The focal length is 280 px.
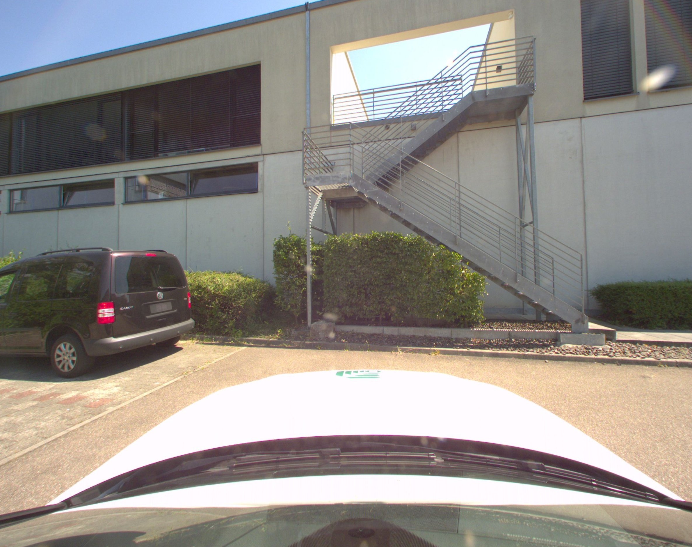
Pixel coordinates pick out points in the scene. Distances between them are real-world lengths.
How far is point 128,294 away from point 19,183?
12533 millimetres

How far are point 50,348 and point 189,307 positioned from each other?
1.84m

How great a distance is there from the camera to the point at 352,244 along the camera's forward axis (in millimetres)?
5755

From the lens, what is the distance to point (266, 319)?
6874 millimetres

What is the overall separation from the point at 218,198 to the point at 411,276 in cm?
707

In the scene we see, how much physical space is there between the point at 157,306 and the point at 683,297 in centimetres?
958

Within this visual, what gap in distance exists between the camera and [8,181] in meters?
11.7

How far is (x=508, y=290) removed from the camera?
19.5 ft

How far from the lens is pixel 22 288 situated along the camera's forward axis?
4547mm

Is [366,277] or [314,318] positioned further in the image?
[314,318]

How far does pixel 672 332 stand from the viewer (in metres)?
4.96

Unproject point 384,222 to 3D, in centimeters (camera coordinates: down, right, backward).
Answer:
(-144, 111, -787)

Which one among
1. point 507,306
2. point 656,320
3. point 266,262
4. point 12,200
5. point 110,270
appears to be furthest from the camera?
point 12,200

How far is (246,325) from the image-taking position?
6.22 metres

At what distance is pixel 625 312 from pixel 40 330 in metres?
10.6

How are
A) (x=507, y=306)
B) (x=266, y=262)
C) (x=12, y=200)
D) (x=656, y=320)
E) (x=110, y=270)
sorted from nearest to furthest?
(x=110, y=270), (x=656, y=320), (x=507, y=306), (x=266, y=262), (x=12, y=200)

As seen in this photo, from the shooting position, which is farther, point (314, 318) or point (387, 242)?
point (314, 318)

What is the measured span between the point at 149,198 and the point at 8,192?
6335 millimetres

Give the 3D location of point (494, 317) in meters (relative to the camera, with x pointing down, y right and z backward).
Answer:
(1.00, 3.47, -6.49)

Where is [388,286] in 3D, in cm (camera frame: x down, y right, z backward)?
(27, 96, -622)

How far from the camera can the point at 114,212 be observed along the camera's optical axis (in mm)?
10298

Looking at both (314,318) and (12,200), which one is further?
(12,200)

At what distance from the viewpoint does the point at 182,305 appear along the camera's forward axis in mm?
5228
